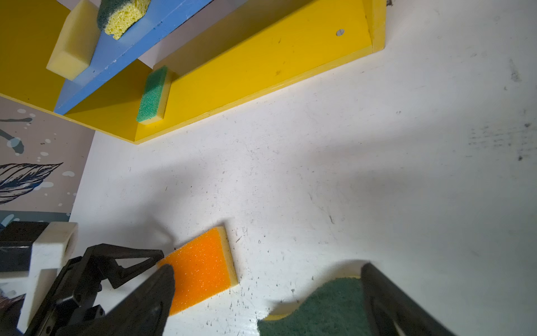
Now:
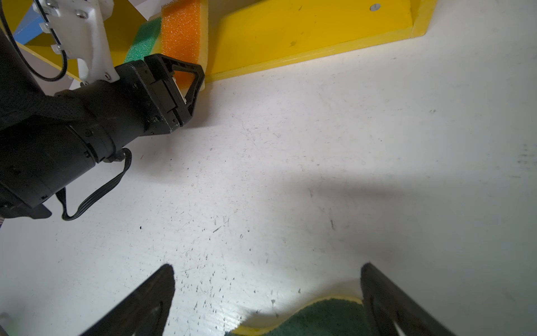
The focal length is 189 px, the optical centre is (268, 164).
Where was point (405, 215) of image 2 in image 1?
[387, 201]
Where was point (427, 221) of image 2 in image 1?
[405, 203]
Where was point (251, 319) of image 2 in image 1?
[278, 308]
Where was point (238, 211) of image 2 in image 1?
[253, 221]
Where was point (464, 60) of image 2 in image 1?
[418, 65]
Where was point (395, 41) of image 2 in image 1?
[360, 57]
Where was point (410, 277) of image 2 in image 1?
[397, 251]
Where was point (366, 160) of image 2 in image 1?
[351, 161]
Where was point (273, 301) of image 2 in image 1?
[292, 290]
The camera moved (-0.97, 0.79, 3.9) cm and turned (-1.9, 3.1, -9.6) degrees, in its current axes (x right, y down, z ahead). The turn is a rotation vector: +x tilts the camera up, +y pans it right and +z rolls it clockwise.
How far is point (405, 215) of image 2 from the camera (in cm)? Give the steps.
In image 1: (387, 201)
Lens distortion: small
Corrected for the turn = (387, 201) rotated by (1.9, -3.1, 9.6) degrees = (365, 211)
Parallax in x = 365 − 405 = -40 px
Pixels from centre = 365 − 268 = 97 px
Depth = (focal length × move right − pixels from centre × move ahead) / parallax = (189 × (-0.97) − 97 × 3.9) / (-40) = (-183.33 − 378.3) / (-40) = -561.63 / (-40) = 14.0 cm
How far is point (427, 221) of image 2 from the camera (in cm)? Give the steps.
In image 1: (405, 203)
Lens distortion: small
Corrected for the turn = (405, 203) rotated by (1.9, -3.1, 9.6) degrees = (382, 216)
Parallax in x = 382 − 427 = -45 px
Pixels from centre = 382 − 268 = 114 px
Depth = (focal length × move right − pixels from centre × move ahead) / parallax = (189 × (-0.97) − 114 × 3.9) / (-45) = (-183.33 − 444.6) / (-45) = -627.93 / (-45) = 14.0 cm
